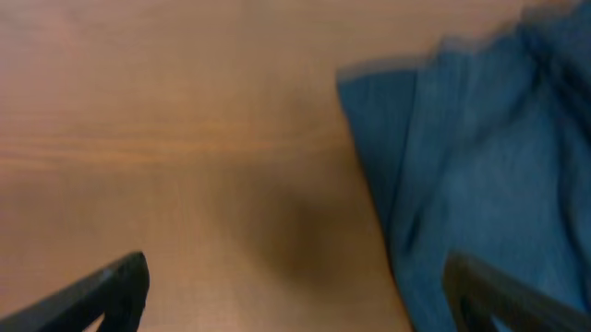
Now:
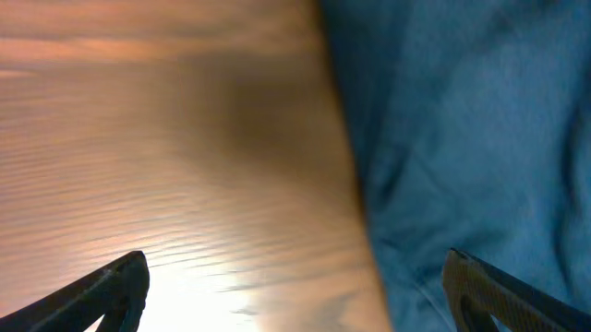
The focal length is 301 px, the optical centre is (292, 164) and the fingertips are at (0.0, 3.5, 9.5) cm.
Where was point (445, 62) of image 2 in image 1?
[446, 153]
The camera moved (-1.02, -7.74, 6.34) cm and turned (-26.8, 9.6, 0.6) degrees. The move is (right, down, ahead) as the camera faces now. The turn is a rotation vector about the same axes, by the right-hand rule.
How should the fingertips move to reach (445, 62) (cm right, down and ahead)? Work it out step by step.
Match in image 1: (446, 153)
Lens distortion: small
Corrected for the turn = (446, 153) rotated by (26.8, -9.6, -0.6) degrees = (401, 3)
Shift in y = 3 − 62 = -59 px
Pixels from centre = 3 − 164 = -161 px
Depth = (focal length × move down − pixels from centre × move ahead) ÷ shift = (301 × (-7.74) − (-161) × 6.34) ÷ (-59) = (-2329.74 − (-1020.74)) ÷ (-59) = -1309 ÷ (-59) = 22.2 cm
Right of the camera ≈ 11.4 cm
Down from the camera ≈ -7.7 cm
From the fingertips = (right, down, depth) − fingertips = (11.4, -7.7, 22.2) − (0.0, 3.5, 9.5) = (11.4, -11.2, 12.7) cm
Between the fingers? no
